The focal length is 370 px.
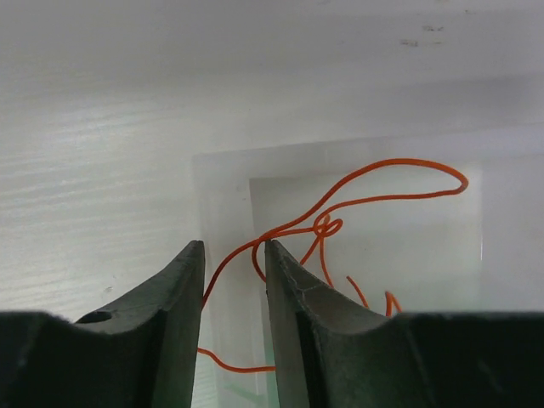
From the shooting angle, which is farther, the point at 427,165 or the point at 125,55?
the point at 427,165

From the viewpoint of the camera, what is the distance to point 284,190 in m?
0.194

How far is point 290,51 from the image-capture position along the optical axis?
0.185 metres

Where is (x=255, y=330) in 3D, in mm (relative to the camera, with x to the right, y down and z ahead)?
(-9, 69, 200)

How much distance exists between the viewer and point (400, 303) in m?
0.225

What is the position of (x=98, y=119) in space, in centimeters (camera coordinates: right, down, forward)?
(-8.1, -3.9, 16.3)

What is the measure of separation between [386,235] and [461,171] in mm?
59

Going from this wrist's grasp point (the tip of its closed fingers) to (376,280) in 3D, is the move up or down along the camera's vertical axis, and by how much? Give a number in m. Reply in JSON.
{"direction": "down", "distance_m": 0.027}

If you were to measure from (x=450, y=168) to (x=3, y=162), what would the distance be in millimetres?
233

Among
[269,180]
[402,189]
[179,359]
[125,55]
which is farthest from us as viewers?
[402,189]

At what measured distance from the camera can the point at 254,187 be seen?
189mm

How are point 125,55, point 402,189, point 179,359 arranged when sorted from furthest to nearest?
point 402,189, point 125,55, point 179,359

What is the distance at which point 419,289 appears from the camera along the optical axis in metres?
0.227

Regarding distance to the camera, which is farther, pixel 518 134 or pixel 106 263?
pixel 518 134

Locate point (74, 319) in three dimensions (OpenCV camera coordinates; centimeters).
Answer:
(-9.8, 5.7, 17.2)

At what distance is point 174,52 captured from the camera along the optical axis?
0.555ft

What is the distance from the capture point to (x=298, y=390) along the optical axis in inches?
2.45

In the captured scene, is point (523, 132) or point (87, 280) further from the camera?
point (523, 132)

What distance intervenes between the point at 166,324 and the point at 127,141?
12.2 cm

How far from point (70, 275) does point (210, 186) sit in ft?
0.266

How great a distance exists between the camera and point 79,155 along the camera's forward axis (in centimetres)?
16.3

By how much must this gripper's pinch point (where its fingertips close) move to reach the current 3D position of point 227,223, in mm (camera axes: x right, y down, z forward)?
(-7, -7, 39)

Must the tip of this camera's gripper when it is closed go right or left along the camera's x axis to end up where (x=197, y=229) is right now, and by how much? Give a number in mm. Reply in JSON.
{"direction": "left", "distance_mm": 22}

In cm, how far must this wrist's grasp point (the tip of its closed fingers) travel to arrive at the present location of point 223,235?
4.0

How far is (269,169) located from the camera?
190 millimetres

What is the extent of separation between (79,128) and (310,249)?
0.430 ft

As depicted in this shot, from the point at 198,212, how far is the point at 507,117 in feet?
0.618
